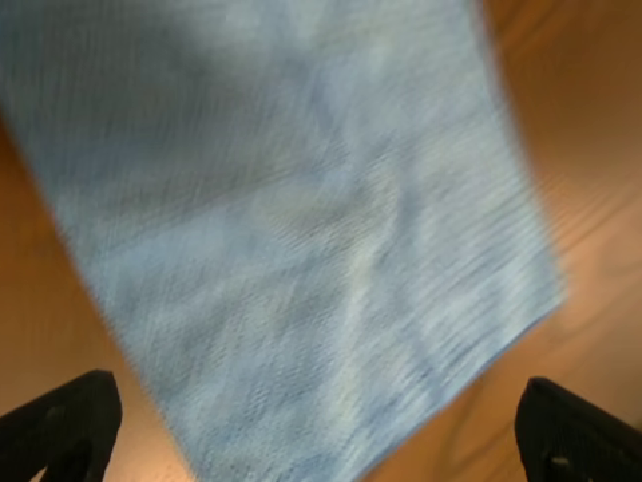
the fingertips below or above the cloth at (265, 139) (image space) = Below.
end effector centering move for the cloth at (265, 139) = Left: 1.0 in, then up: 0.7 in.
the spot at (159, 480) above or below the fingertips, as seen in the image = Below.
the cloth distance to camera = 9.2 in.
